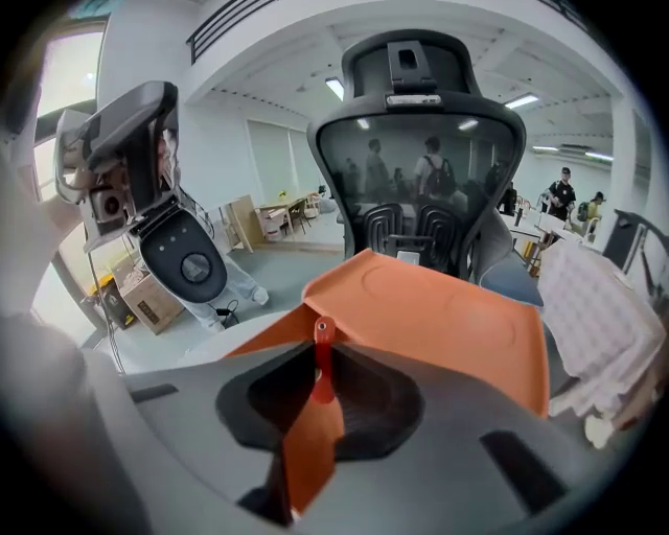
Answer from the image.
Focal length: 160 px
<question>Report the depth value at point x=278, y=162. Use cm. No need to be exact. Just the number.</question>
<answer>321</answer>
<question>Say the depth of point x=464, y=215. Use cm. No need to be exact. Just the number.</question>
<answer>32</answer>
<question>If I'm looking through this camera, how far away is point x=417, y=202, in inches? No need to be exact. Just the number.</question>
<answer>14</answer>
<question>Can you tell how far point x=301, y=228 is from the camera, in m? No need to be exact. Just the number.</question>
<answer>3.75</answer>
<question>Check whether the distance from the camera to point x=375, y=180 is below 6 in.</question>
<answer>No</answer>
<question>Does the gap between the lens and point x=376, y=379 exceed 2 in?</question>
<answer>Yes</answer>
